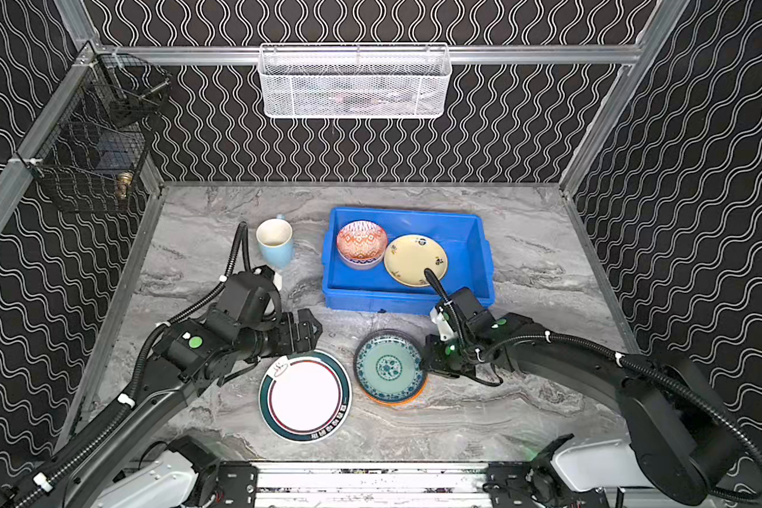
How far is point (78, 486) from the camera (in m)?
0.415
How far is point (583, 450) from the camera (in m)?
0.602
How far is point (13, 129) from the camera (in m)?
0.727
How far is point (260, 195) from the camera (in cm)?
120.4
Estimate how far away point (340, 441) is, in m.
0.815
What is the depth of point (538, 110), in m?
1.087
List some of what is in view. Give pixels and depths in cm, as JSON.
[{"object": "orange patterned ceramic bowl", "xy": [359, 241], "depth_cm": 104.6}, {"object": "white plate green red rim", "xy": [305, 394], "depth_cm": 85.0}, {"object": "lavender ceramic bowl", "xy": [354, 264], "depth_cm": 97.8}, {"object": "white wire mesh basket", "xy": [351, 73], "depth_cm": 60.5}, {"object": "metal base rail", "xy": [267, 490], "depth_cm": 76.9}, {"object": "black wire basket", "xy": [99, 146], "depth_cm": 92.5}]
